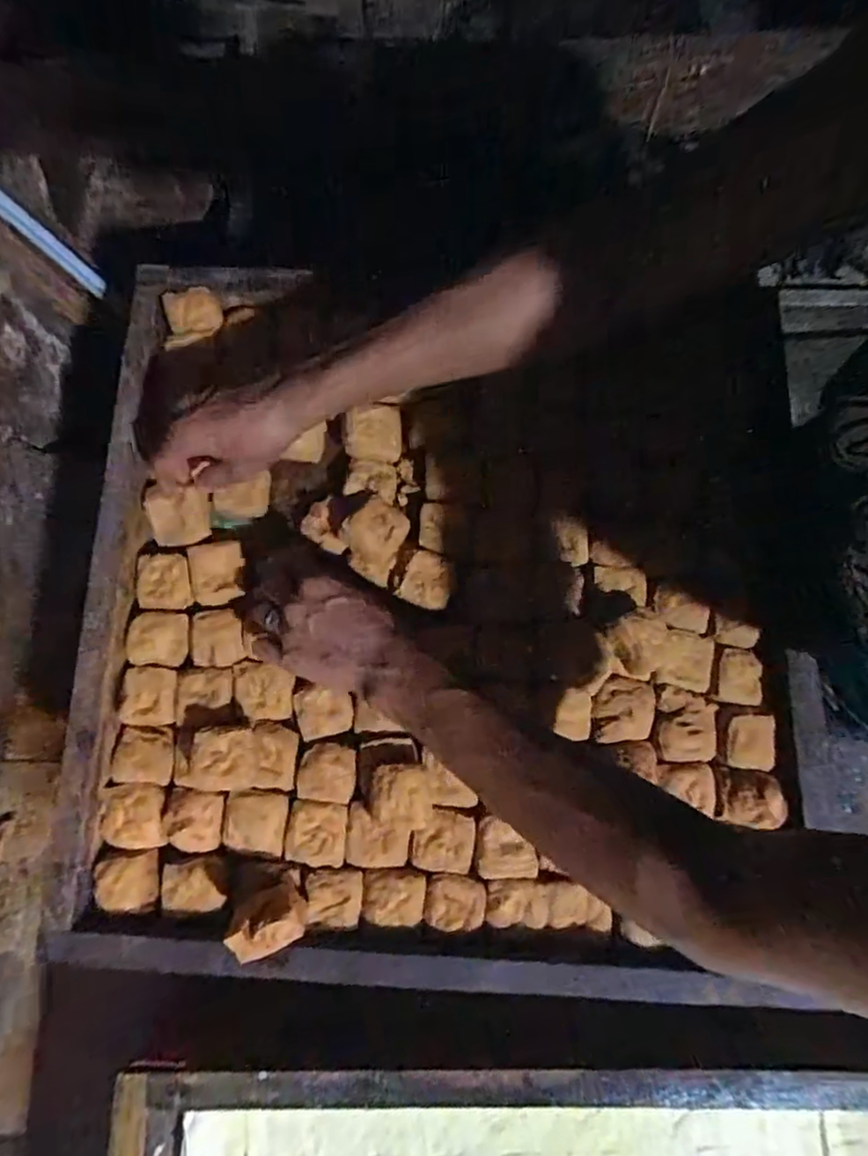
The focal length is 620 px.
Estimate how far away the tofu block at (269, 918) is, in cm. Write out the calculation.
Endpoints: (223, 940), (305, 901)
Actual span ≈ 6.7 cm
Span in pixels = √((305 - 223)² + (940 - 901)²) = 91 px
Depth = focal length × actual span / span in pixels = 620 × 6.7 / 91 = 45.6 cm
